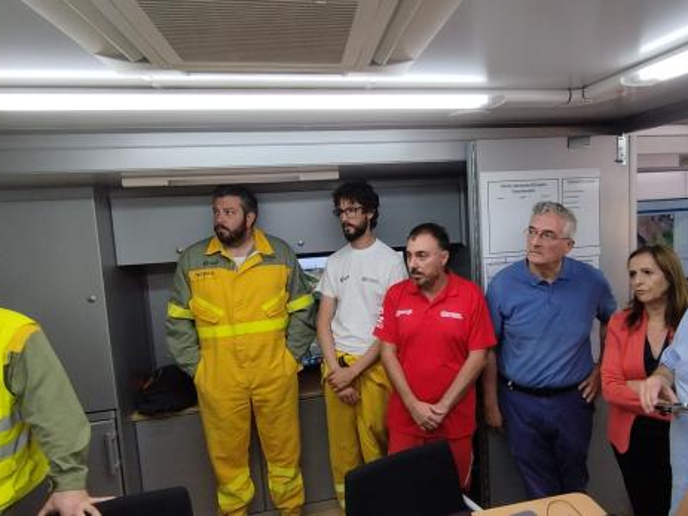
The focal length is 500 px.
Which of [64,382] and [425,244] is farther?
[425,244]

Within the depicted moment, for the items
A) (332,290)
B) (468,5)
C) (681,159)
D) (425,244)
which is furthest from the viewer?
(681,159)

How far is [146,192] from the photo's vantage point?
2936 mm

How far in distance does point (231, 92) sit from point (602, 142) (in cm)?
193

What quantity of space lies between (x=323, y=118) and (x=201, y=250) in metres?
0.97

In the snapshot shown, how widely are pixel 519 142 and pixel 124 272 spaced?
2280 mm

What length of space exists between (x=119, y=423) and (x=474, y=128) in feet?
7.67

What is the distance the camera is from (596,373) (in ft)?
7.36

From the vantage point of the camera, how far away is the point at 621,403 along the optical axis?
6.07 feet

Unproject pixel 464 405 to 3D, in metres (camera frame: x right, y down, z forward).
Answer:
(0.56, 0.68, 2.27)

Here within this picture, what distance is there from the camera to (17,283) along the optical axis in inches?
105

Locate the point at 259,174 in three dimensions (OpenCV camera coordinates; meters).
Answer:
(-0.42, -0.43, 2.66)

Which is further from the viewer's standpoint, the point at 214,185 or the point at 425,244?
the point at 214,185

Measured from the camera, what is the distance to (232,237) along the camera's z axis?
2584 mm

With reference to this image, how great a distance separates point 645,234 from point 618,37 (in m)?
2.85

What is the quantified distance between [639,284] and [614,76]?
833 mm

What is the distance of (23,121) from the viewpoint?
6.92 ft

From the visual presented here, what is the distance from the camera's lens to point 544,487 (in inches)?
88.0

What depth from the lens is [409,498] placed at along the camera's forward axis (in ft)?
5.41

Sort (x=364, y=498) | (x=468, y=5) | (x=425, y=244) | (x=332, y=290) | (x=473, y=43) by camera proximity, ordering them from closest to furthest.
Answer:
(x=468, y=5) < (x=473, y=43) < (x=364, y=498) < (x=425, y=244) < (x=332, y=290)

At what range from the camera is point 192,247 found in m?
2.71

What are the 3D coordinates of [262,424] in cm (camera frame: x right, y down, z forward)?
(-41, 85, 264)

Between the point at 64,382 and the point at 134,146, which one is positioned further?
the point at 134,146
